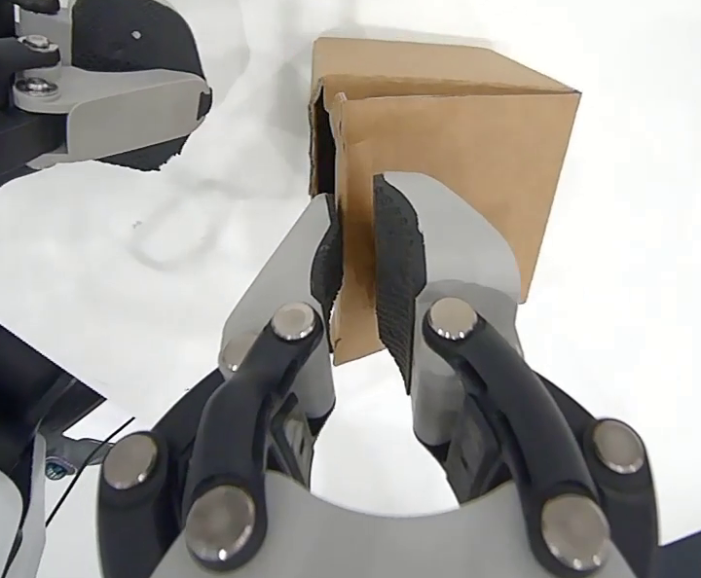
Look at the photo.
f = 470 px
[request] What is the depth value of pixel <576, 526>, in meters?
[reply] 0.061 m
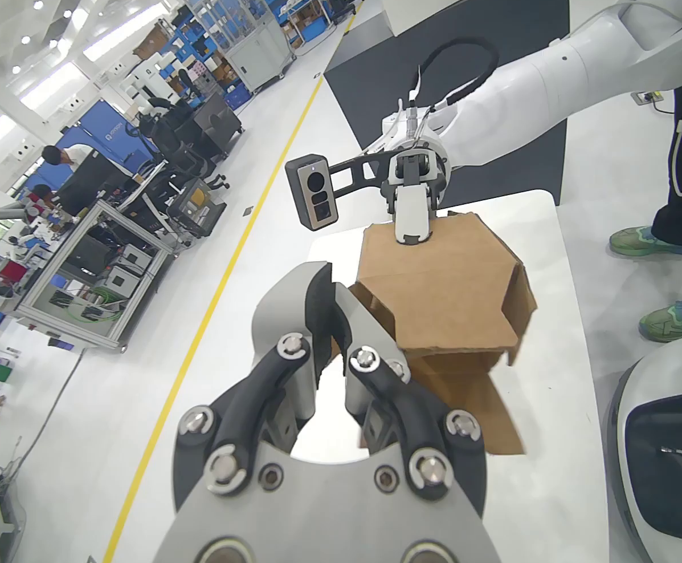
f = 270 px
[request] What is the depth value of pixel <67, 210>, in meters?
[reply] 2.462 m
